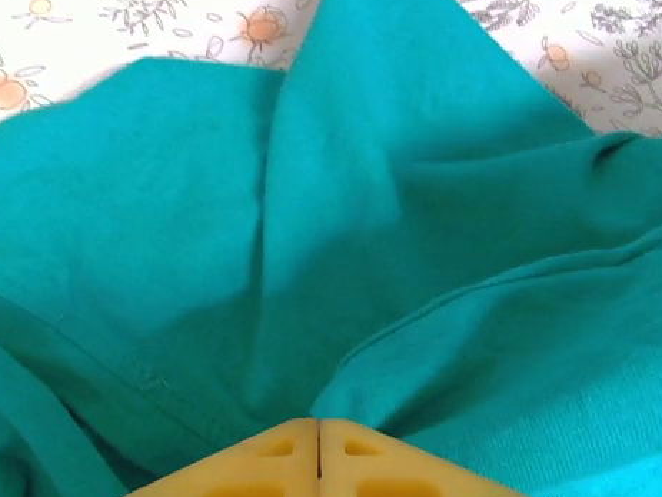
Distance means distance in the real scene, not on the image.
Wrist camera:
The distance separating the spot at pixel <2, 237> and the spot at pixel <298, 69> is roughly 107 millimetres.
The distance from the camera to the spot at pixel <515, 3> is 263 millimetres.
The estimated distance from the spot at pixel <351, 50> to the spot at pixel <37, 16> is 130 millimetres.
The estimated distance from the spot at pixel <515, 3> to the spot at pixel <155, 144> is 185 millimetres.
